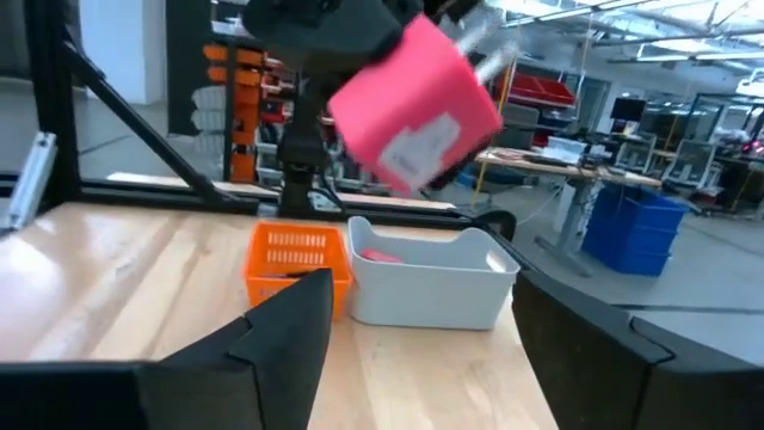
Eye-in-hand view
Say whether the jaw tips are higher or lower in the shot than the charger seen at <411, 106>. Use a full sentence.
The jaw tips are lower in the shot.
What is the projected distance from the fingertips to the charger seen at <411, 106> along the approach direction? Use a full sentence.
In the gripper's forward direction, the gap from the tips to the charger seen at <411, 106> measures 3.5 cm.
